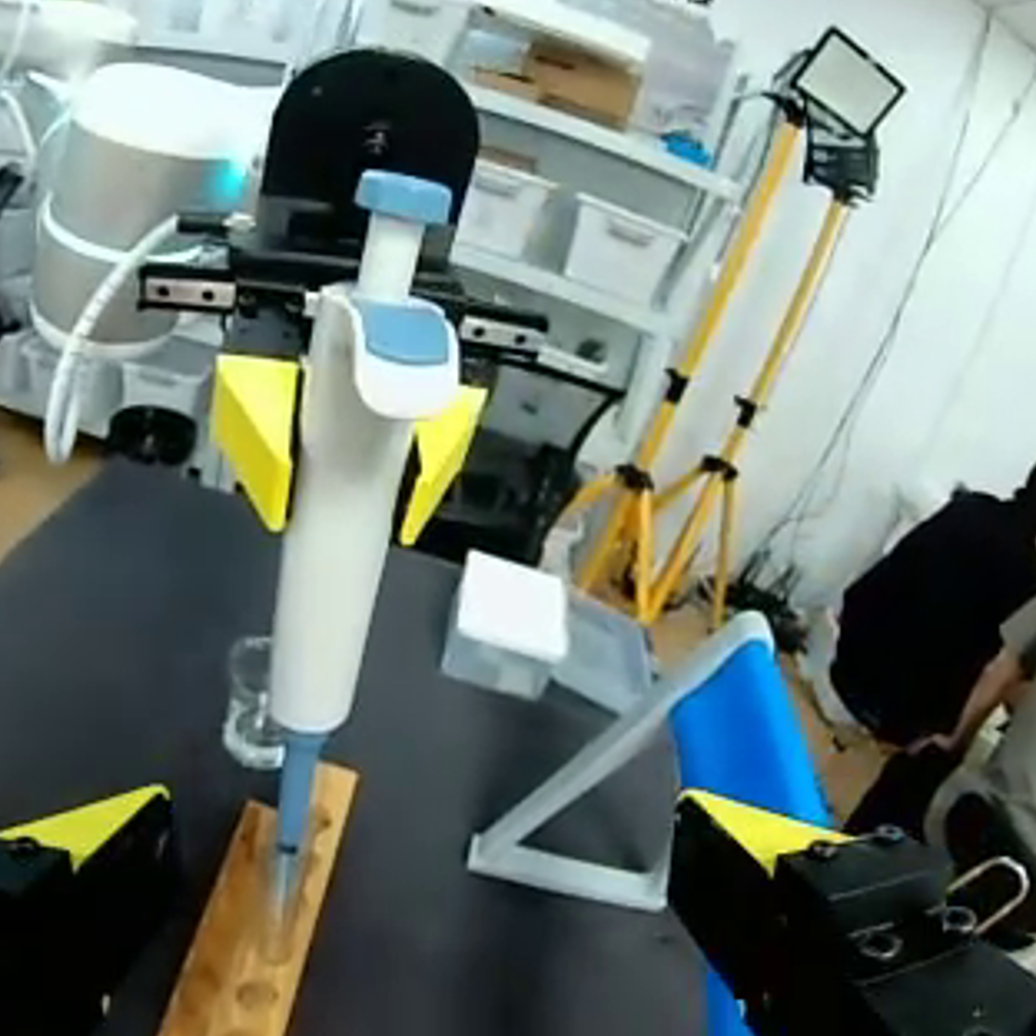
The width across the small white box at (506,642) works out to 11 centimeters.
The distance between the lens and the small white box at (506,642) is 63 centimeters.
